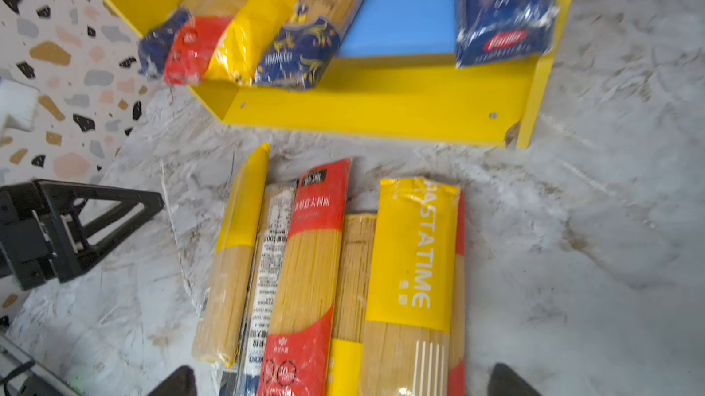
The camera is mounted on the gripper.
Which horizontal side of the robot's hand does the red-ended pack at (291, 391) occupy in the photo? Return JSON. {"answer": "left"}
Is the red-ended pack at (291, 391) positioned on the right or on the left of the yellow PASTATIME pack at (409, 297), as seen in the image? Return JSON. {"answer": "left"}
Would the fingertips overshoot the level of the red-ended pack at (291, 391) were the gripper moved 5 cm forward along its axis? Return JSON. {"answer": false}
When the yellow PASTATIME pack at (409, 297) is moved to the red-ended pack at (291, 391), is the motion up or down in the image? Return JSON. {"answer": "down"}
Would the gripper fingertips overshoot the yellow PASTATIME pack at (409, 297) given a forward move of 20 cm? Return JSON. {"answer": true}
